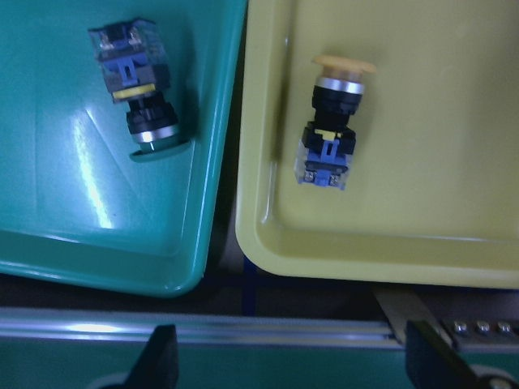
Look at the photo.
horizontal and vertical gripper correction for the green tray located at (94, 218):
5.2in left, then 1.1in up
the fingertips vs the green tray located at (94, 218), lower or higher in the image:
lower
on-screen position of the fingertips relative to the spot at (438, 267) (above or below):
below
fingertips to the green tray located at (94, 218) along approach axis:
4.5in
